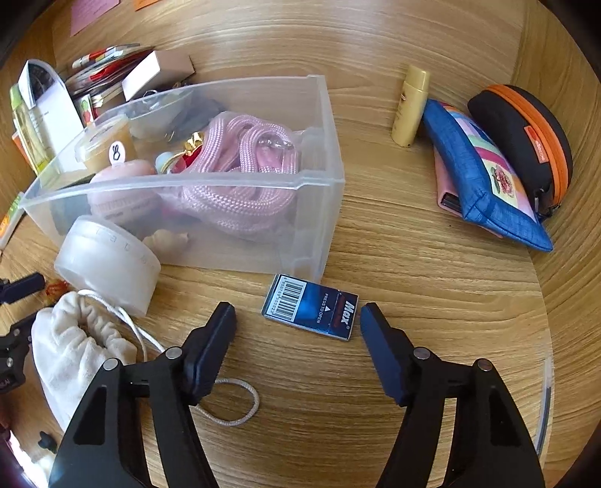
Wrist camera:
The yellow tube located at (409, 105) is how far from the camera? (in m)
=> About 0.193 m.
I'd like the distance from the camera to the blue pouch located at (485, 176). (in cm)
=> 11.8 cm from the camera.
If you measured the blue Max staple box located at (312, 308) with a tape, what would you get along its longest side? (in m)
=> Best guess, 0.049 m.
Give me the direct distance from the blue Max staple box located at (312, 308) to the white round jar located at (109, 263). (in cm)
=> Straight line: 10.7 cm.
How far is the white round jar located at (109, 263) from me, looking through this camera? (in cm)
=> That's 8.6 cm.
